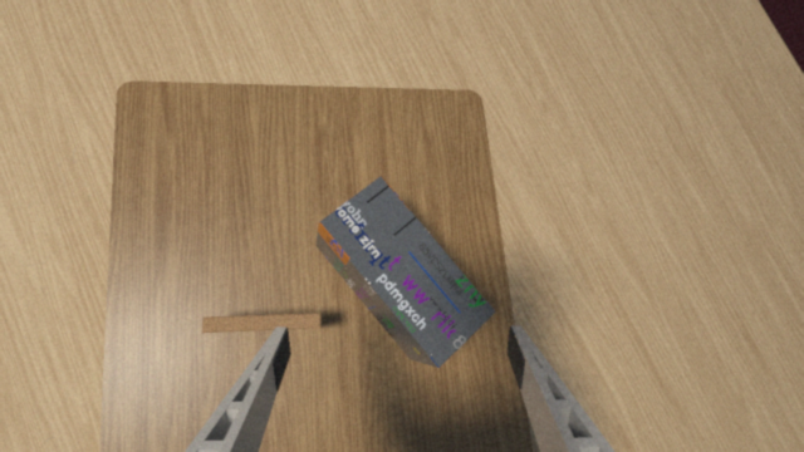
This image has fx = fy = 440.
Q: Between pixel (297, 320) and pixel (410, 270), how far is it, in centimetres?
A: About 7.3 cm
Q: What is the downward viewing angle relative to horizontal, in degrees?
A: About 72°
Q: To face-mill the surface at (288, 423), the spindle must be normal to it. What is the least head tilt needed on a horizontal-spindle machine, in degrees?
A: About 90°
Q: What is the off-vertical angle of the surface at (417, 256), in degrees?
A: About 90°
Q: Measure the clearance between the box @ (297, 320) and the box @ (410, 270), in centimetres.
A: About 2.8 cm
